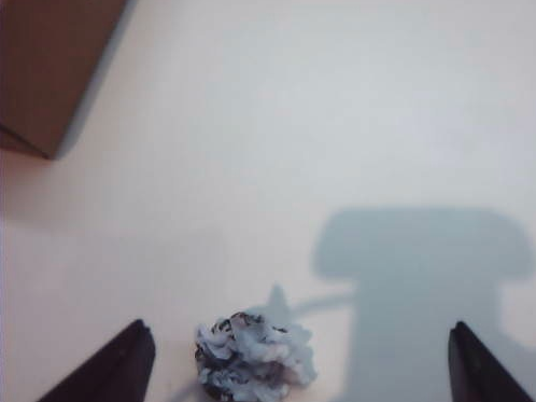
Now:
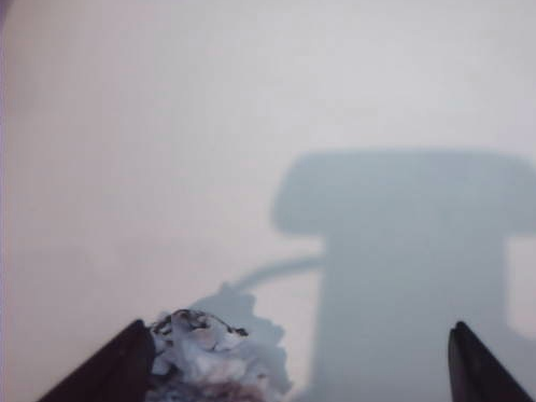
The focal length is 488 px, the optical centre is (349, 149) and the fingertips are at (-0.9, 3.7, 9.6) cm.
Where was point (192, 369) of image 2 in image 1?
[250, 352]
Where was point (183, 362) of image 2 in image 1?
[244, 348]
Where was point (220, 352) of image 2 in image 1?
[268, 343]
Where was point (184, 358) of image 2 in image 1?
[244, 345]
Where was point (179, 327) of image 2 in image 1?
[237, 325]
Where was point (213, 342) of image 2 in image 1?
[264, 334]
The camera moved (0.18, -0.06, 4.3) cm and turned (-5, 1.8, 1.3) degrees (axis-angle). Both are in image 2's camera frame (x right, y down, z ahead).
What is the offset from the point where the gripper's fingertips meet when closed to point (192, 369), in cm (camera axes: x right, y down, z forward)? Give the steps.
Match in image 1: (250, 352)
Lens distortion: small
Corrected for the turn = (250, 352) rotated by (5, -1.8, -1.3) degrees = (241, 307)
Disparity in y = 307 - 369 = -62 px
Pixels from centre = 307 - 149 = 158 px
Depth = (focal length × move down - pixels from centre × move ahead) / disparity = (488 × (-0.06) - 158 × 4.3) / (-62) = (-29.28 - 679.4) / (-62) = -708.68 / (-62) = 11.4 cm
Right of the camera = (x - centre x) × depth / focal length = (192 - 349) × 11.4 / 488 = -3.7 cm
Down from the camera = (y - centre y) × depth / focal length = (369 - 149) × 11.4 / 488 = 5.1 cm
Offset = (right, down, depth) - fingertips = (-3.7, 5.1, 11.4) - (-0.9, 3.7, 9.6) = (-2.8, 1.4, 1.8) cm
Would the fingertips close on that exact spot? no
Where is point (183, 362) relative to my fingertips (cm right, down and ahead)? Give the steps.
Match in image 1: (244, 348)
Lens distortion: small
Corrected for the turn = (244, 348) rotated by (5, -1.8, -1.3) degrees = (235, 304)
Disparity in y = 304 - 362 = -58 px
Pixels from centre = 304 - 149 = 155 px
Depth = (focal length × move down - pixels from centre × move ahead) / disparity = (488 × (-0.06) - 155 × 4.3) / (-58) = (-29.28 - 666.5) / (-58) = -695.78 / (-58) = 12.0 cm
Right of the camera = (x - centre x) × depth / focal length = (183 - 349) × 12.0 / 488 = -4.1 cm
Down from the camera = (y - centre y) × depth / focal length = (362 - 149) × 12.0 / 488 = 5.2 cm
Offset = (right, down, depth) - fingertips = (-4.1, 5.2, 12.0) - (-0.9, 3.7, 9.6) = (-3.2, 1.5, 2.4) cm
Would the fingertips close on that exact spot? no
